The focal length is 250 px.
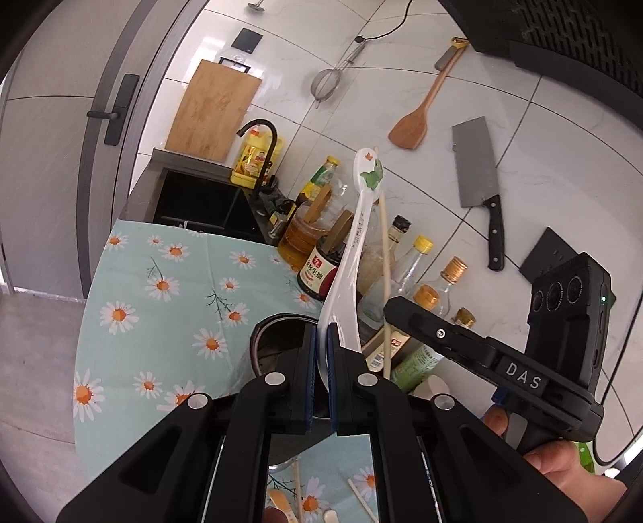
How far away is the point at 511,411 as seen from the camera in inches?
4.13

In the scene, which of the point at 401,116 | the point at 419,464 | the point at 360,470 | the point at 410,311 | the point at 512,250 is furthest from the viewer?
the point at 401,116

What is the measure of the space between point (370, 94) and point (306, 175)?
0.354m

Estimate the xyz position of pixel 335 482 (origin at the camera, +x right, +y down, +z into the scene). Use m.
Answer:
(0.015, 0.270, 0.230)

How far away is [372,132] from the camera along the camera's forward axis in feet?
1.932

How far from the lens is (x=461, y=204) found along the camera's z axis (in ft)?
1.289

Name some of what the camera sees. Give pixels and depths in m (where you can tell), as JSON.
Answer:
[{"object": "black sink", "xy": [201, 205], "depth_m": 0.858}, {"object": "white ceramic spoon", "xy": [358, 225], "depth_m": 0.136}, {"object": "cleaver", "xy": [478, 169], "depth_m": 0.356}, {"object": "chopstick", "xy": [385, 262]}, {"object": "dark round utensil holder", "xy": [273, 324], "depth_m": 0.199}, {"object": "daisy tablecloth", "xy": [169, 282], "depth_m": 0.365}]

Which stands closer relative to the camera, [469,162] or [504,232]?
[504,232]

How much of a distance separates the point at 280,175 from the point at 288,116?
257 millimetres

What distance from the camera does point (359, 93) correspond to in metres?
0.648

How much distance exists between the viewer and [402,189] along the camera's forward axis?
50.6 cm

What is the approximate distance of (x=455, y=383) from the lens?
1.188ft

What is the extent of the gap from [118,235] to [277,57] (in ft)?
2.696

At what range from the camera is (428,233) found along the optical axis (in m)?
0.450

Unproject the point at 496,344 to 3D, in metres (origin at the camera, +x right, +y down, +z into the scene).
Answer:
(0.085, 0.037, 0.096)

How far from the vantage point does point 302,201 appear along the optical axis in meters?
0.665

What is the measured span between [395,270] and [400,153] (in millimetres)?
283

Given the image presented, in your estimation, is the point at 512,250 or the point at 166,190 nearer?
the point at 512,250
